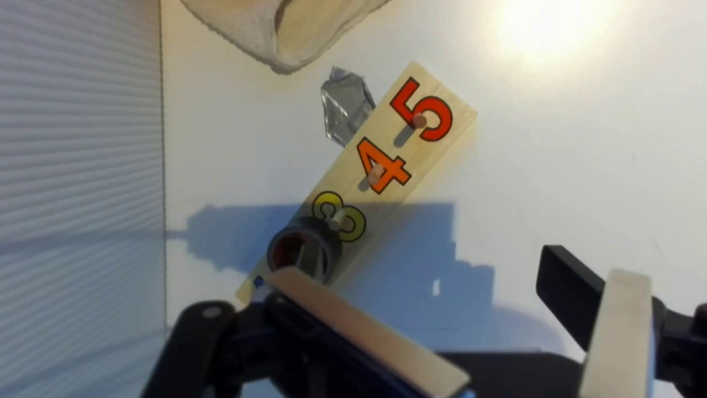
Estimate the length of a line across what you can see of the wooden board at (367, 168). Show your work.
Physical size ≈ 5.3 cm
Endpoints: (344, 149), (404, 199)
Apparent size = sqrt((404 - 344)^2 + (199 - 149)^2) = 78 px
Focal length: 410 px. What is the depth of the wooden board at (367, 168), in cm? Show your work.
Distance = focal length * physical size / apparent size = 410 * 5.3 / 78 = 27.9 cm
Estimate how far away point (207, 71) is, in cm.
28.7
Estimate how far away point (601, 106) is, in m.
0.252
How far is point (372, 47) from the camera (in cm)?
26.9
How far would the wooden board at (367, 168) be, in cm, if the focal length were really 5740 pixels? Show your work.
Distance = focal length * physical size / apparent size = 5740 * 5.3 / 78 = 390.0 cm
